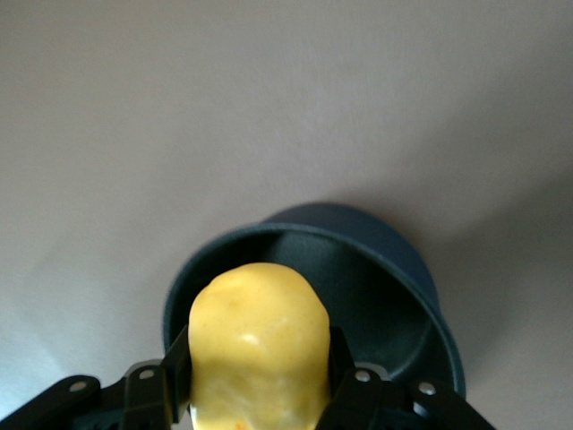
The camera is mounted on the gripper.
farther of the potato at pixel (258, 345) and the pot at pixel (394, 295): The pot
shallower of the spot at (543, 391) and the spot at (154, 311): The spot at (543, 391)
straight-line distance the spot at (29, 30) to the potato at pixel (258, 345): 34.8 centimeters
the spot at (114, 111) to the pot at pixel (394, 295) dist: 26.7 centimeters
